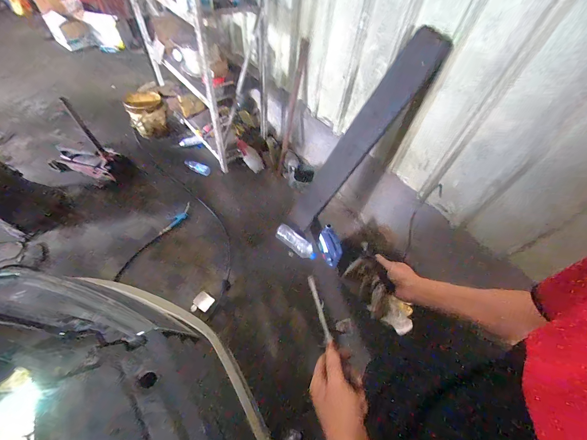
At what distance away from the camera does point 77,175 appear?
72.12 inches

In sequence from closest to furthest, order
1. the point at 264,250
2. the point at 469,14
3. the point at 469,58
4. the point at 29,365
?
the point at 29,365 < the point at 469,14 < the point at 469,58 < the point at 264,250

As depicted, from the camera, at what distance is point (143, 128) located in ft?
7.14

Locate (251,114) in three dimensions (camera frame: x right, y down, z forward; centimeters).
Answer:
(-34.3, -85.8, 206.5)

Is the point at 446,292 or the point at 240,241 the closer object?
the point at 446,292

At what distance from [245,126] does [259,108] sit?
0.590 feet

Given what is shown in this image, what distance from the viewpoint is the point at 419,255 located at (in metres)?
1.47

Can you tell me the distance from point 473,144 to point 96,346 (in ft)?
4.49

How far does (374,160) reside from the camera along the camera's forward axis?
1.45m

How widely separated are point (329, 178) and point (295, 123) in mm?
543

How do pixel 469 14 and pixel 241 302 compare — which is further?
pixel 241 302

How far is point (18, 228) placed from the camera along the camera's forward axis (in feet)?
5.22

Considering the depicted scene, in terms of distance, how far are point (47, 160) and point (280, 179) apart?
1732mm

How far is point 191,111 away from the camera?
2149 millimetres

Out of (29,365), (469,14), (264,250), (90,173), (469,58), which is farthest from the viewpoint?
(90,173)

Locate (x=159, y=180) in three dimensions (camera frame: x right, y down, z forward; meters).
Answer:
(-1.000, -0.299, 1.901)

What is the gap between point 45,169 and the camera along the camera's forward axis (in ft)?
6.15

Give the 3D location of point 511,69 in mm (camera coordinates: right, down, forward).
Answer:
(715, -494, 834)

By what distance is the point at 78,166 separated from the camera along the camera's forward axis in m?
1.88

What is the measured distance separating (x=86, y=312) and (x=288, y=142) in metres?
1.72

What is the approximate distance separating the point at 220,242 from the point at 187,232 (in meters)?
0.25

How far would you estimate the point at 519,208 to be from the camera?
1053 mm

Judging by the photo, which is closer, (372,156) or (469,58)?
(469,58)
